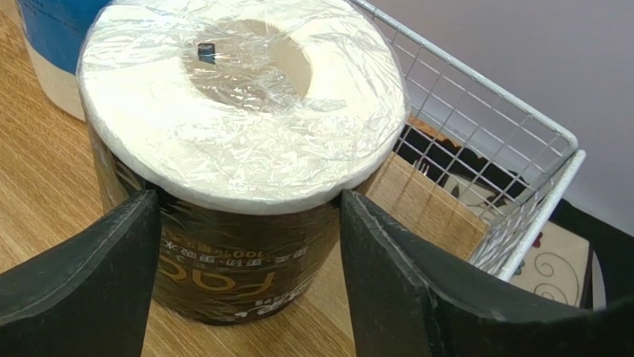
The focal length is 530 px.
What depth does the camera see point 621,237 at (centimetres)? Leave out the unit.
79.3
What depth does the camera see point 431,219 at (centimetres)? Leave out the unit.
27.4
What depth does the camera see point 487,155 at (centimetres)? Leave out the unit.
83.7
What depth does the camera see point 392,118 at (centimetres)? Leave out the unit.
15.5
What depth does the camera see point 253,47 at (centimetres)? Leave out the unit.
16.1
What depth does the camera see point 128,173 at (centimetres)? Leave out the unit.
13.5
